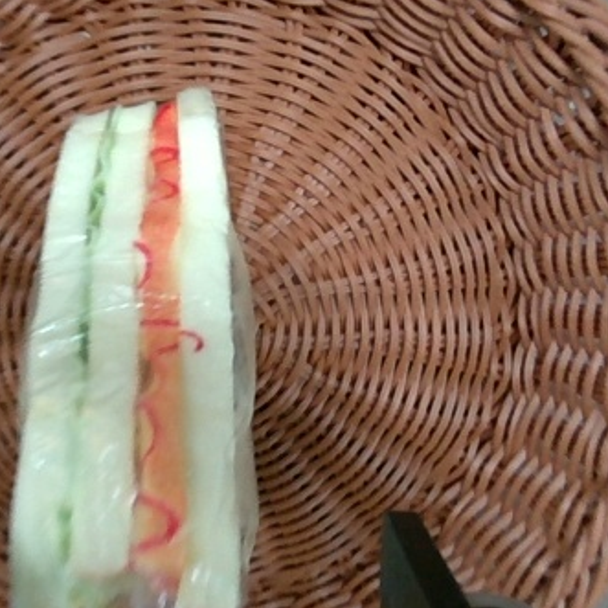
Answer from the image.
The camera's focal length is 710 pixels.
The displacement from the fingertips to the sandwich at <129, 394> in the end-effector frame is 0.010 m to the left, 0.031 m up and 0.001 m back.
